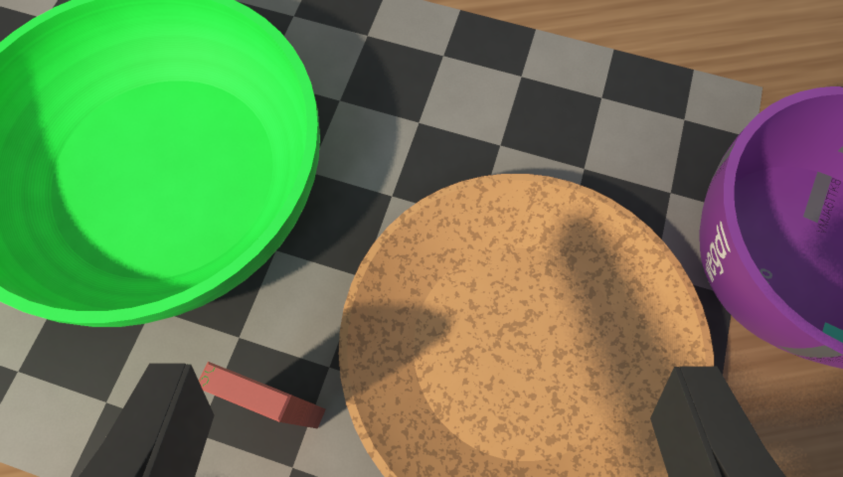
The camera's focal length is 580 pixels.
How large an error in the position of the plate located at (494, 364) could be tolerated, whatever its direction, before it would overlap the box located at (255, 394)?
11 millimetres
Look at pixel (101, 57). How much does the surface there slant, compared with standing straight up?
41 degrees
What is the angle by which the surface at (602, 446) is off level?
28 degrees
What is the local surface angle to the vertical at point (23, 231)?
49 degrees
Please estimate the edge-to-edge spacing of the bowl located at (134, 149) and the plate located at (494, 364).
33 millimetres
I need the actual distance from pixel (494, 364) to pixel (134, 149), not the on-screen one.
204 millimetres
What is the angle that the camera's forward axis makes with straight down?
20 degrees
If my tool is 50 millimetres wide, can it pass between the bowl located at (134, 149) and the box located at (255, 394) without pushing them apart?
no
